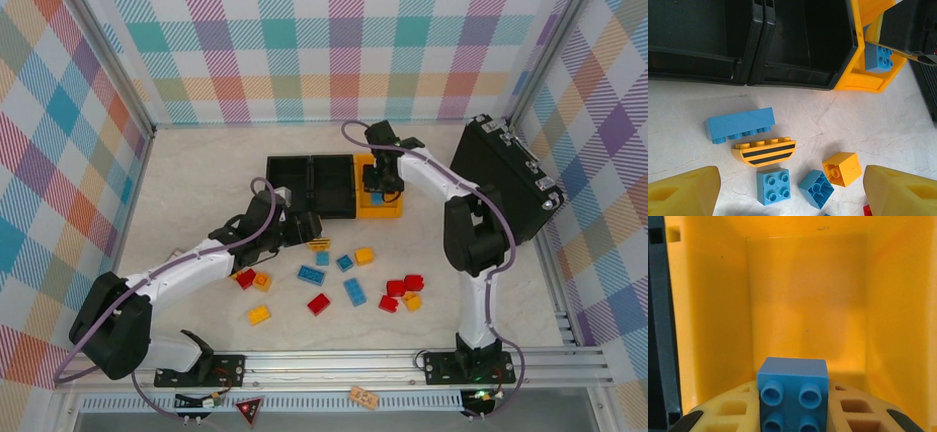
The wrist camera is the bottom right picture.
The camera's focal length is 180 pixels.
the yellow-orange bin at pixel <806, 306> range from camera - 15.1 cm
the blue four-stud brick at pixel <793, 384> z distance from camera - 7.7 cm
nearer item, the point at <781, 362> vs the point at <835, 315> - The point at <781, 362>
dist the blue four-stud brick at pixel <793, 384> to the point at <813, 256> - 10.9 cm
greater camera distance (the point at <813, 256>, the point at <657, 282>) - The point at <813, 256>
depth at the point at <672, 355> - 8.5 cm
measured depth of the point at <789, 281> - 15.0 cm
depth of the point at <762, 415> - 5.9 cm
